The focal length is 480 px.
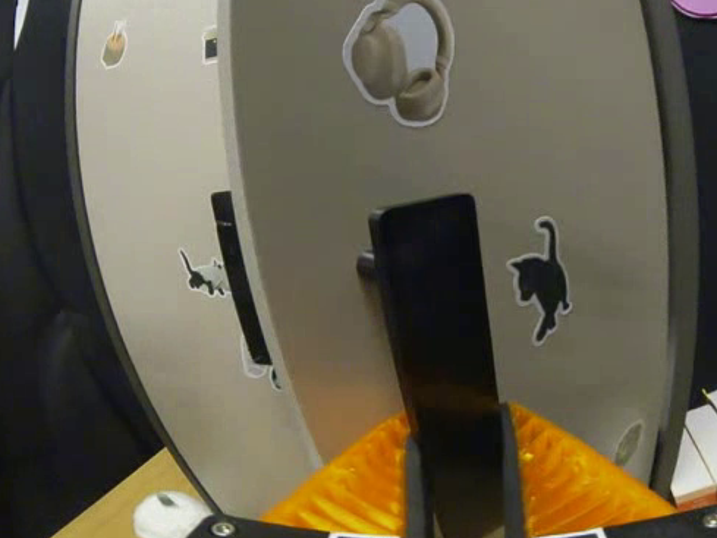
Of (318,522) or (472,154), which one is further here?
(472,154)

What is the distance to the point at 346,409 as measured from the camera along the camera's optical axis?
0.120 metres

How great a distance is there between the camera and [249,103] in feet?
0.320

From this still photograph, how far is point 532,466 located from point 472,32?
0.135 metres

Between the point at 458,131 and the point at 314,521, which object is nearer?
the point at 314,521

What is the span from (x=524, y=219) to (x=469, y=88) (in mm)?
48

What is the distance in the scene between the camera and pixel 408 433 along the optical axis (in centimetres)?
11.7

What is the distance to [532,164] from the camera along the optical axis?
0.435 feet

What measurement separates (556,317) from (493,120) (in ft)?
0.255

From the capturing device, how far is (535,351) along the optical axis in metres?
0.147

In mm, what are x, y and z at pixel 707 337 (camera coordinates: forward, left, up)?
(543, -496, -140)

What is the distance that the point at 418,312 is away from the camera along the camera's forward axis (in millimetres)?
106

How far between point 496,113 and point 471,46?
0.024 metres

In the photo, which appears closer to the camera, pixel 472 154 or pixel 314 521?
pixel 314 521

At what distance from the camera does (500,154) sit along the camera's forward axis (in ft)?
0.419

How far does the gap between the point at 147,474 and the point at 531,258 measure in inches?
24.00

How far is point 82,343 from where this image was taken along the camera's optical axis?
0.790 metres

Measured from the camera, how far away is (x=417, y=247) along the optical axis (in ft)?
0.339

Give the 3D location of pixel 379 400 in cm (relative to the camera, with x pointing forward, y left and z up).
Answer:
(12.5, -0.4, -4.1)

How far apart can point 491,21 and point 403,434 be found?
13.7 cm

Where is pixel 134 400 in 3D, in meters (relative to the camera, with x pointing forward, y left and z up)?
(0.855, 0.471, -0.318)
